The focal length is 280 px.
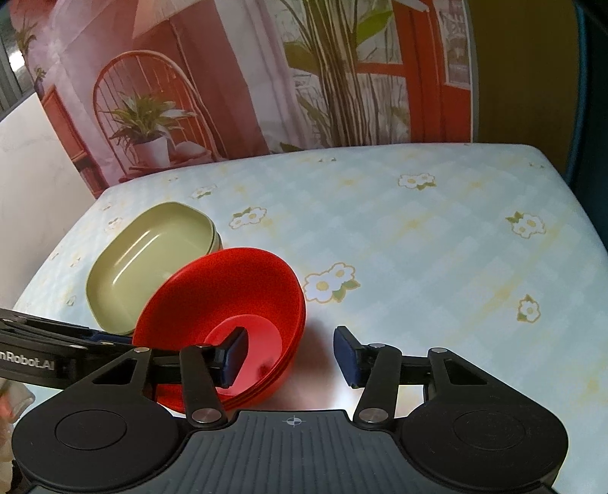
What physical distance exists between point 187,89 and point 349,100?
1.084ft

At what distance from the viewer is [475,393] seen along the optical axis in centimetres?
5.6

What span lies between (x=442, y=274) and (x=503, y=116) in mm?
349

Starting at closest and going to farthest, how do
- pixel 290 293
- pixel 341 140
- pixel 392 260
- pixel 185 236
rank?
pixel 290 293, pixel 392 260, pixel 185 236, pixel 341 140

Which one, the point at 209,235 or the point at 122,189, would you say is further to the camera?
the point at 122,189

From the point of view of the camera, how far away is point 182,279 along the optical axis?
0.185 m

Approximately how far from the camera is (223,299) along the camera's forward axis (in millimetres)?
195

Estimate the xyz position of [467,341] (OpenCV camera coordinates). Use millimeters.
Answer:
(120, 51, 161)

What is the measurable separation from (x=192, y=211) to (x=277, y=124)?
0.316m

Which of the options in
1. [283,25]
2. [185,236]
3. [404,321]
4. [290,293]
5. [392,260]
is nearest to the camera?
[290,293]

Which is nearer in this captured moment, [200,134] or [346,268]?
[346,268]

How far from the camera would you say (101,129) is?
636 mm

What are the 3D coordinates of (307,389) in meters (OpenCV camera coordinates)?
(0.011, 0.082, 0.175)

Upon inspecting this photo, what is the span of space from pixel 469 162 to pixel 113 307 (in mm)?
456

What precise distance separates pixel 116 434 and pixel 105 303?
265 mm

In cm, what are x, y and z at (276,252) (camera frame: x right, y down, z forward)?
(-1.3, -1.3, 27.5)

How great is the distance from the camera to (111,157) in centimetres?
71.8

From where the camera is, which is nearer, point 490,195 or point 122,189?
point 490,195

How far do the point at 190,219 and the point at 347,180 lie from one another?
0.619 feet

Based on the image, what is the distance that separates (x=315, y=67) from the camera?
1.247ft

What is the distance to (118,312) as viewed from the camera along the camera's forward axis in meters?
0.248

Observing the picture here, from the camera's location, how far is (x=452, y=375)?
7.2 cm

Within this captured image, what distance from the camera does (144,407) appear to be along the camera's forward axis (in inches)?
2.10
